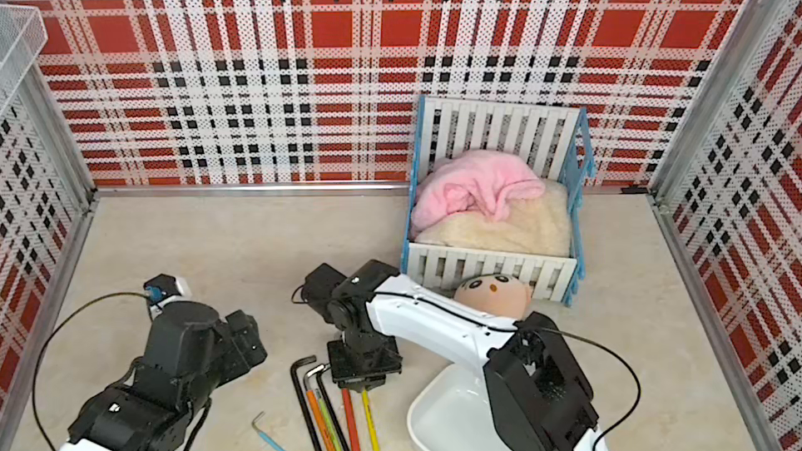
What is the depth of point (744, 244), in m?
1.033
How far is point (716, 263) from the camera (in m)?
1.112
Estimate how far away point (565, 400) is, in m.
0.610
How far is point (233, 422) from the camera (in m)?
0.922
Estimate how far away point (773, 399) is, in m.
0.967
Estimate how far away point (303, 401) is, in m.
0.942
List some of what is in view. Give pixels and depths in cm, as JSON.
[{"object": "cream fluffy blanket", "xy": [539, 222], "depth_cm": 106.3}, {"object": "long black hex key", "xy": [294, 369], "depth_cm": 97.1}]
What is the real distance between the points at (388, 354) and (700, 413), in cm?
49.5
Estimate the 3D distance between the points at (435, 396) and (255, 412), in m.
0.276
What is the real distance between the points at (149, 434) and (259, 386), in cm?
43.8
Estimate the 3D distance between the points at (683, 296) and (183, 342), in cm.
90.6
